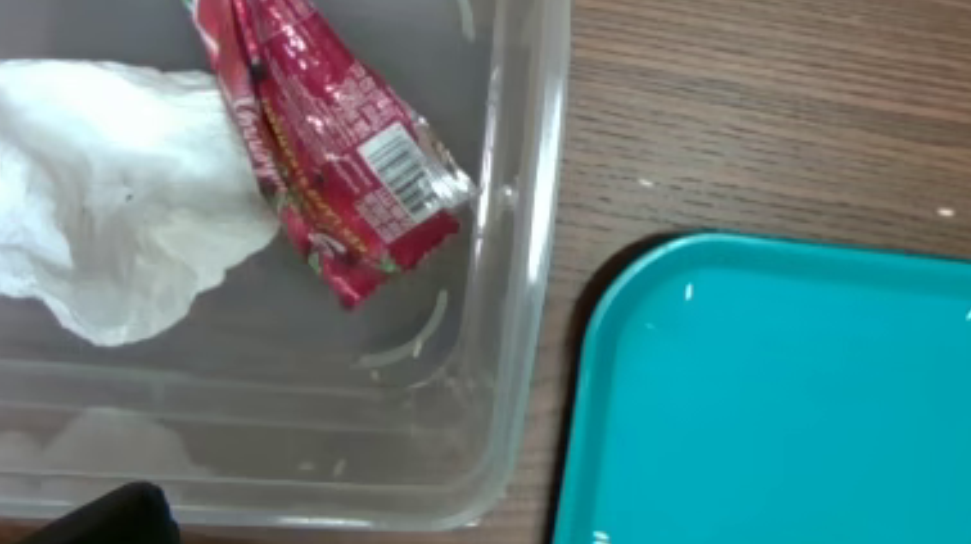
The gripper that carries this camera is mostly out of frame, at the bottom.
The arm's lateral step to align the jaws with the crumpled napkins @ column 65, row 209 is fifteen centimetres left.
From the hand's current position, the teal tray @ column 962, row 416 is to the right.
For the fingers to line up with the red wrapper, the hand should shift nine centimetres left.
Moving straight along its axis, the tool tip reaches the level of the teal tray after nineteen centimetres.
In the pointing direction, the distance still to close between the jaws and the red wrapper is nineteen centimetres.
Along the tool axis, the crumpled napkins sit beyond the tool tip by fifteen centimetres.
